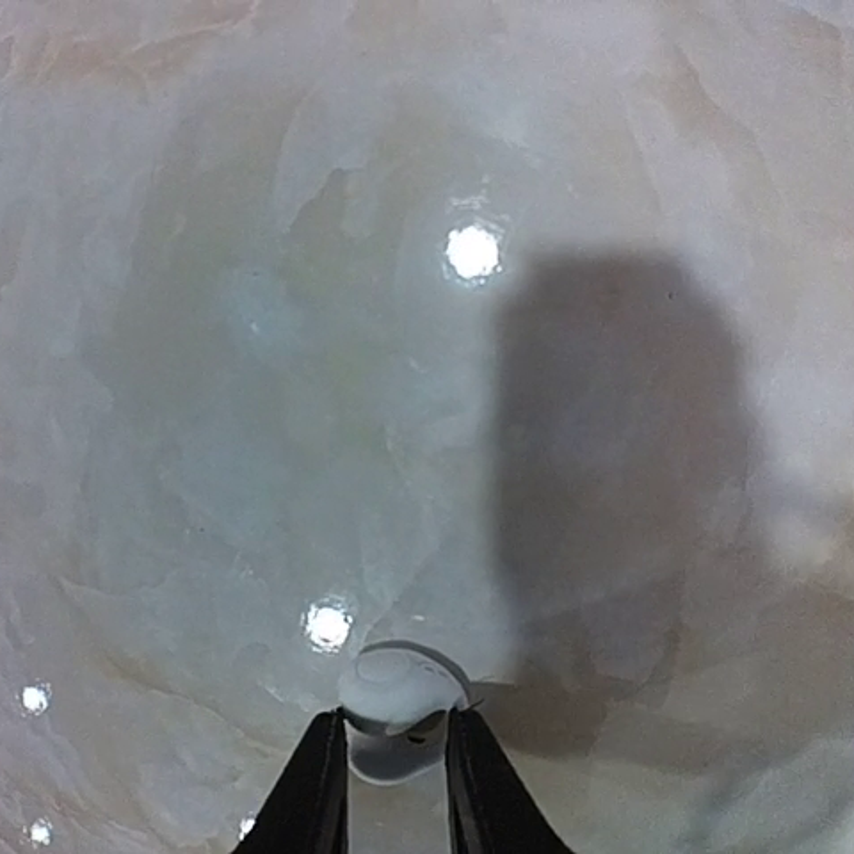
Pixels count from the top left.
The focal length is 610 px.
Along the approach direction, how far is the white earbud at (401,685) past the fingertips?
0.009 meters

